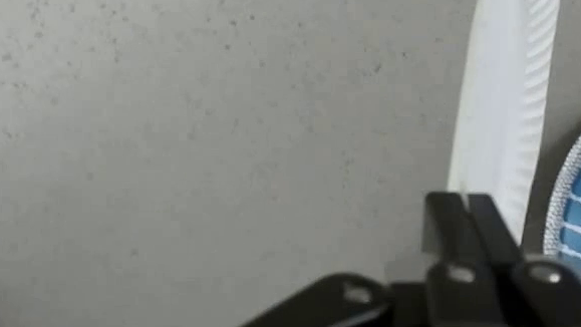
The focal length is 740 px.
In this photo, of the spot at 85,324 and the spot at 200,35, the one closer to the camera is the spot at 200,35.
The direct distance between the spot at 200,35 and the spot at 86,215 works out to 13.8 centimeters.
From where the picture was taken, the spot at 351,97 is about 49.0 centimeters away.
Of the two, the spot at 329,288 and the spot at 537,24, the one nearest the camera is the spot at 329,288.
